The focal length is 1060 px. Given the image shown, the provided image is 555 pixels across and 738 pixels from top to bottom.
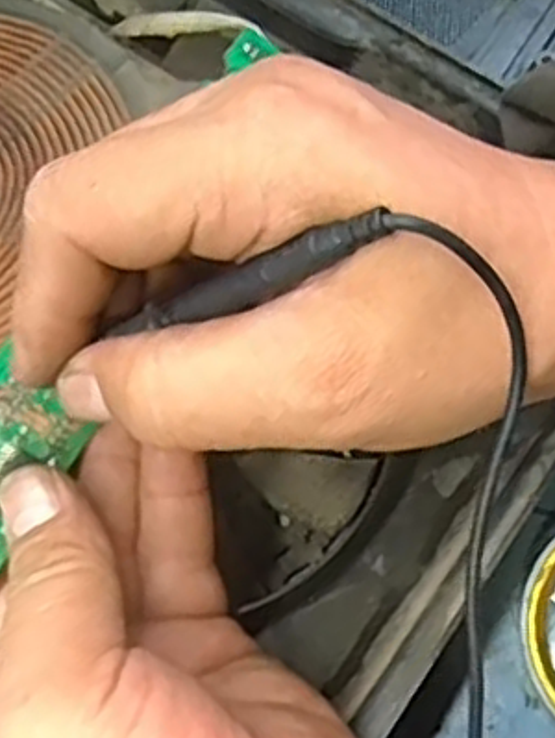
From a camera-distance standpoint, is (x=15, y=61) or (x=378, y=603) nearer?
(x=378, y=603)

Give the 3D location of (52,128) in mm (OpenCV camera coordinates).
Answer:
(-69, -76, 336)

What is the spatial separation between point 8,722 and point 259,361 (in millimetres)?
83

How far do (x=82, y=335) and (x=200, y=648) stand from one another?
87 millimetres

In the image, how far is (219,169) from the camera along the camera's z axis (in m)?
0.20

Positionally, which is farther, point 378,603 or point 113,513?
point 378,603

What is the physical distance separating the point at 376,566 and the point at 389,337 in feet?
0.41

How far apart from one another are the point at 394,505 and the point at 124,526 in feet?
0.27

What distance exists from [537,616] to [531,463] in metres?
0.05

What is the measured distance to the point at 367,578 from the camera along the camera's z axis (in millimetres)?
314

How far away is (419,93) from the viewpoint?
1.110ft

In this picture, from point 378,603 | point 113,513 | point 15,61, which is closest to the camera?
point 113,513

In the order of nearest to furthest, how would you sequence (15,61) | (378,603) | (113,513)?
(113,513)
(378,603)
(15,61)

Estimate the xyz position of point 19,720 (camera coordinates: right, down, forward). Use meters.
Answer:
(-0.048, 0.066, 0.217)

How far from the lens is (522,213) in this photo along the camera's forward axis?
21.6cm

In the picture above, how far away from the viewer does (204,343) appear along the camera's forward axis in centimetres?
21.6

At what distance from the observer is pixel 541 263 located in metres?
0.21

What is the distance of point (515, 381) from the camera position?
0.22 m

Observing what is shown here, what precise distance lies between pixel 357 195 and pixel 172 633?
12.7cm

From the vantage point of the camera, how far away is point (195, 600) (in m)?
0.28

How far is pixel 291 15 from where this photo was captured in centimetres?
34.8

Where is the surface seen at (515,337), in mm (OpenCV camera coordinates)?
(49, -6, 212)
